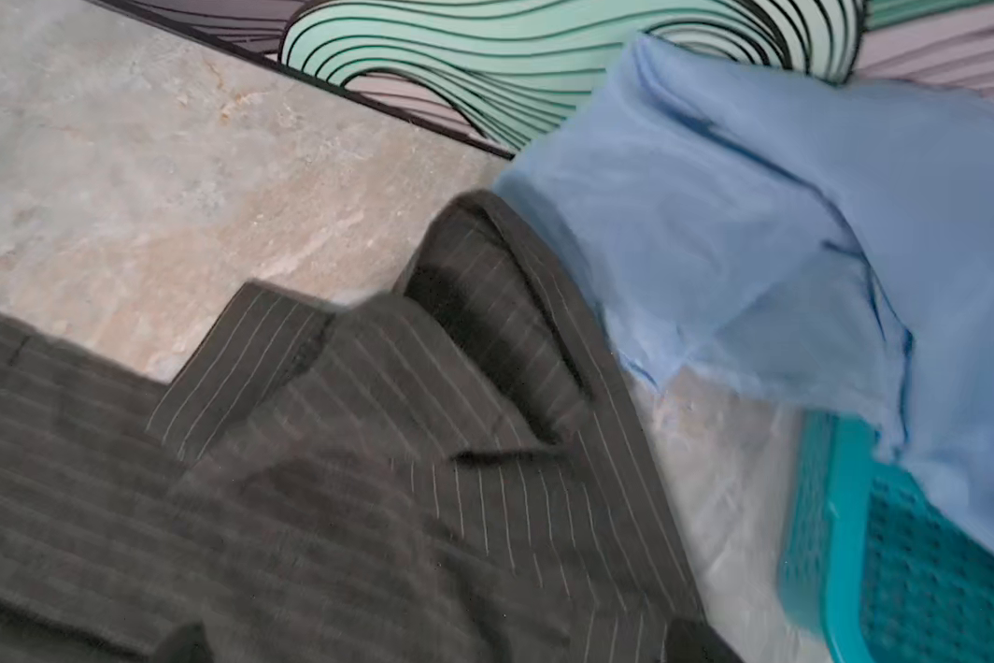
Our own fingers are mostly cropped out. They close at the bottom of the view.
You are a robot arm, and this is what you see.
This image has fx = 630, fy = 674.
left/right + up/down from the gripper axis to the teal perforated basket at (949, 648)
272 mm right, 212 mm down

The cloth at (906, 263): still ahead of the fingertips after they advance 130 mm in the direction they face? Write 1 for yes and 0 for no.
1

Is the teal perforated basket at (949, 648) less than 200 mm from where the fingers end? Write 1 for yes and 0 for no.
0

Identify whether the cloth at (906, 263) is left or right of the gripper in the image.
Right

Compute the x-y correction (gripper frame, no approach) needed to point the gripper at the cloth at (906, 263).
204 mm right, 21 mm down

